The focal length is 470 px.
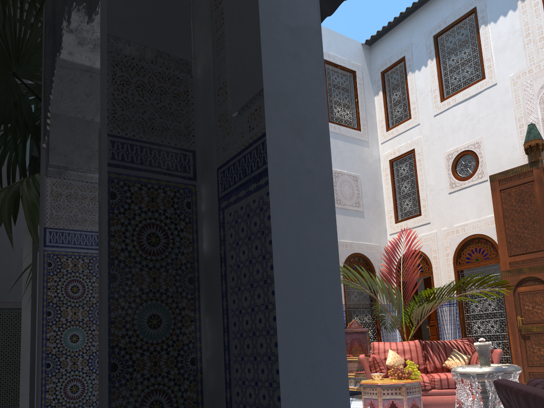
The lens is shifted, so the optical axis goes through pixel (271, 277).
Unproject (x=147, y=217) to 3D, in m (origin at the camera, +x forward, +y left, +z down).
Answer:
(1.31, 0.35, -0.17)

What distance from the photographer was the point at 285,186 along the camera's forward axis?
818 mm

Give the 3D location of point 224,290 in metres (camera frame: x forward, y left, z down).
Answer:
(1.24, 0.12, 0.04)

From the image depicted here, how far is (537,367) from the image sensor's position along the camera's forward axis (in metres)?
4.95

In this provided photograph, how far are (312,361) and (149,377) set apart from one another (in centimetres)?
61

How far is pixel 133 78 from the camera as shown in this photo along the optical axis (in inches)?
53.1

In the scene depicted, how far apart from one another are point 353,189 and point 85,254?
4.96 m

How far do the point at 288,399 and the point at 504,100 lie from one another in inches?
231

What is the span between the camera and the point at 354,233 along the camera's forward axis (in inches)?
256

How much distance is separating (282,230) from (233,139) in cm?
52

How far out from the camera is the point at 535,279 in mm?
5016

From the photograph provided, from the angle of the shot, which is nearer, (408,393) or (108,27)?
(108,27)

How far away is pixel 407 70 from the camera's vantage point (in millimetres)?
6677

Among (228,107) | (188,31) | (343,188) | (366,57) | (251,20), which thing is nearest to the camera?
(251,20)

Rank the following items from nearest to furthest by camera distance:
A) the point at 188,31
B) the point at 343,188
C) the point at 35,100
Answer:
the point at 188,31 → the point at 35,100 → the point at 343,188

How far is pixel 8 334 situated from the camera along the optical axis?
6.41 metres

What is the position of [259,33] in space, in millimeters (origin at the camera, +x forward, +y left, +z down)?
(1121, 30, -589)

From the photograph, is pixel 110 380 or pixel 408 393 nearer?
pixel 110 380

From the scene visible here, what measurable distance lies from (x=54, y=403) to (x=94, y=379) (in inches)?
7.6

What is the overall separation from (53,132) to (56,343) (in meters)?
1.00

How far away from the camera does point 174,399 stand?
1.27 meters

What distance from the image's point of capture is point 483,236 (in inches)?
221

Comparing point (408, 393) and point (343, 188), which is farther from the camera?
point (343, 188)
